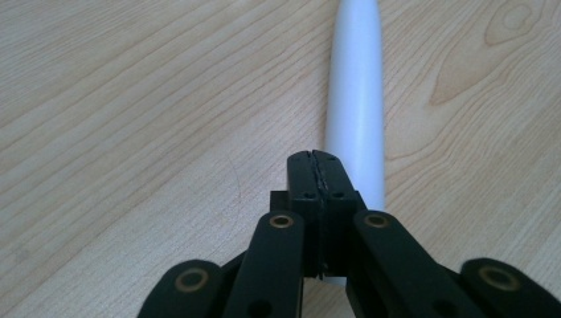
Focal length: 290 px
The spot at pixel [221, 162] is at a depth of 13.4 centimeters.
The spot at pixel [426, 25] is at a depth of 16.7 centimeters.
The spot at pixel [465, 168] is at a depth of 13.7 centimeters.
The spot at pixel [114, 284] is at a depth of 11.5 centimeters.
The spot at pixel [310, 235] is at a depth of 7.9 centimeters.
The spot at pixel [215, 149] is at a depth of 13.7 centimeters.
